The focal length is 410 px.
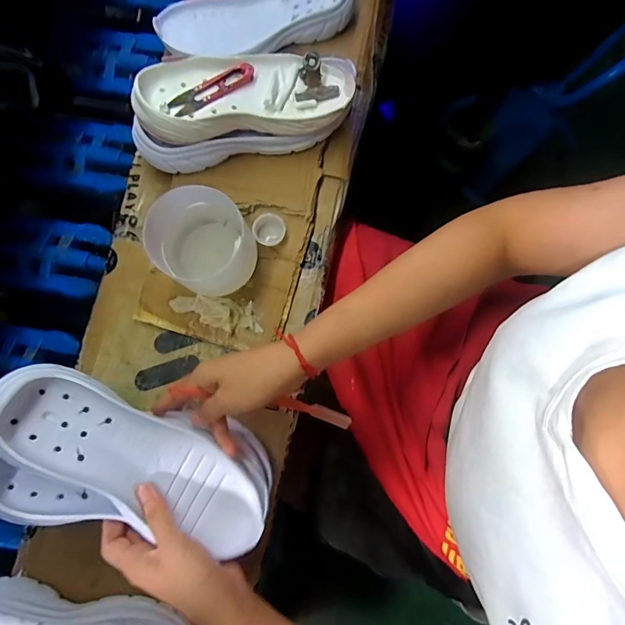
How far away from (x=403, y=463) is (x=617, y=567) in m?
0.258

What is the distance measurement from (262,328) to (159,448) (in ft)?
0.517

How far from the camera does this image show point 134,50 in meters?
0.574

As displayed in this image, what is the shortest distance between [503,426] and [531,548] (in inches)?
2.70

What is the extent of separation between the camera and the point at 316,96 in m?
0.459

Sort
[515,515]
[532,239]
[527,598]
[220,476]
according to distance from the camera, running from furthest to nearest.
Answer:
[220,476]
[532,239]
[515,515]
[527,598]

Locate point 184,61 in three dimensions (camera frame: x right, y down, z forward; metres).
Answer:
(-0.132, -0.259, 0.429)

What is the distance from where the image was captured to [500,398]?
273 mm

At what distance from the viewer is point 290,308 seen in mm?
460

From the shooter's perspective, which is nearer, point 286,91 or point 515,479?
point 515,479

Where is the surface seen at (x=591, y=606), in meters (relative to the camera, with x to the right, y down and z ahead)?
(0.130, 0.137, 0.192)

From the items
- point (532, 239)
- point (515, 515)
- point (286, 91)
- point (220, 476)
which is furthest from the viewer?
point (286, 91)

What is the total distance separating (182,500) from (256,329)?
17.7cm

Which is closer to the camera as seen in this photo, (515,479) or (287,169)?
(515,479)

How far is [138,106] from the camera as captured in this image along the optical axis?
16.17 inches

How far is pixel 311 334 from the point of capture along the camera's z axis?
339 mm

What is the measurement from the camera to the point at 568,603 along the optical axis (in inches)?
7.85

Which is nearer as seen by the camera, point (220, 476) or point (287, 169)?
point (220, 476)

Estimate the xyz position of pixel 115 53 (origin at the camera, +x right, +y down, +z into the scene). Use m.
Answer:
(-0.272, -0.357, 0.574)

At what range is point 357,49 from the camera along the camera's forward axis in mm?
524

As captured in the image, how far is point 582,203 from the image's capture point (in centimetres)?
28.0

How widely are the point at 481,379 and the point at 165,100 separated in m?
0.404

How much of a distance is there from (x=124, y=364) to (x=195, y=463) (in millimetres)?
152
